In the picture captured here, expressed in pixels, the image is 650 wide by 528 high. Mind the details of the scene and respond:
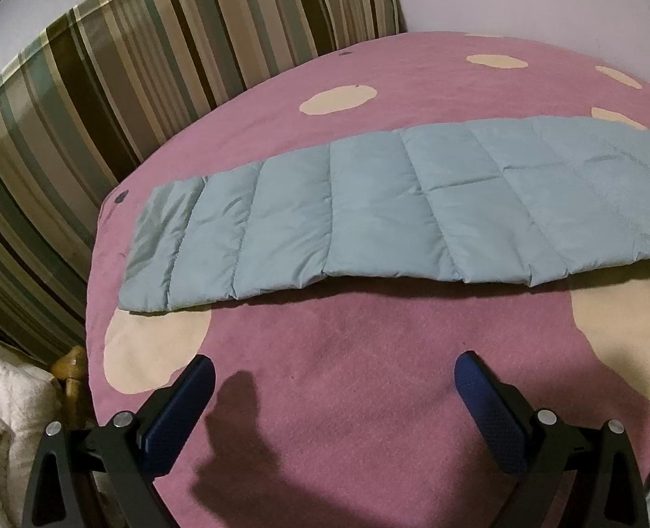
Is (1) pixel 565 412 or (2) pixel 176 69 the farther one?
(2) pixel 176 69

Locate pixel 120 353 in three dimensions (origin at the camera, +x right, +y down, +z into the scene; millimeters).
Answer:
(-131, 55, 144)

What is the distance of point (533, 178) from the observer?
12.9cm

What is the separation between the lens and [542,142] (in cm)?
14.6

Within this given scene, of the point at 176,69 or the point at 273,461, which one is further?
the point at 176,69

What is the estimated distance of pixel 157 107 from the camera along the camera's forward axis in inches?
18.13

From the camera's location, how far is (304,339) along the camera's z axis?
12.1cm

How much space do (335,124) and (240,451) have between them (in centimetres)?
27.8

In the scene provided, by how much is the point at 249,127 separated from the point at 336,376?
0.345 metres

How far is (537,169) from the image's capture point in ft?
0.433

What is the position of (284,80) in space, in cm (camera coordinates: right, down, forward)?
(-8.4, -37.5, 50.2)

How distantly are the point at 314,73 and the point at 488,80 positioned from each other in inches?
13.00

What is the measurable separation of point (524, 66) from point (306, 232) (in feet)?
1.547

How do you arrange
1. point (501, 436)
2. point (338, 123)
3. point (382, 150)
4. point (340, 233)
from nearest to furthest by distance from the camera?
point (501, 436)
point (340, 233)
point (382, 150)
point (338, 123)

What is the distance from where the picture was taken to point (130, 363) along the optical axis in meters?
0.137

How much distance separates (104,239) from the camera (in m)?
0.288

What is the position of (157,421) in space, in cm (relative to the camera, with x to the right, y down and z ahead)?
(-4.9, 4.5, 6.4)

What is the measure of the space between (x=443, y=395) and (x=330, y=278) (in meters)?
0.074

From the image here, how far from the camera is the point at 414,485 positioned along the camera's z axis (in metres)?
0.072

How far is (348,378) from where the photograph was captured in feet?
0.344

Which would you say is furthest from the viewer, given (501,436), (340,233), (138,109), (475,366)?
(138,109)

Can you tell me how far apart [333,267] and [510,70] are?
0.430 metres
